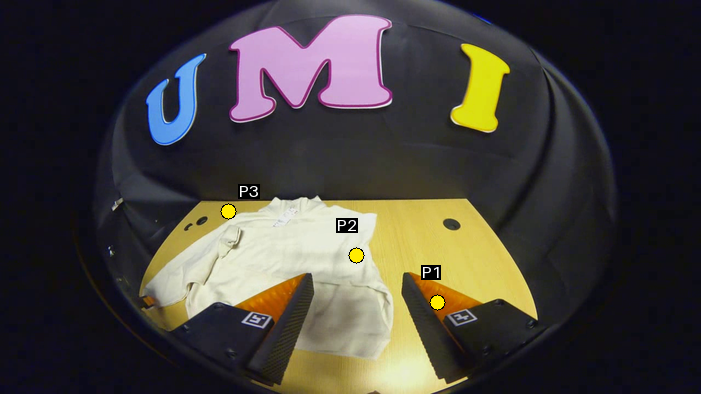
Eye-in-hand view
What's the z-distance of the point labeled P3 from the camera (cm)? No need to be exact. 50
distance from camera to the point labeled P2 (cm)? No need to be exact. 37
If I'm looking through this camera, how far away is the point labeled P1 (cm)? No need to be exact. 8
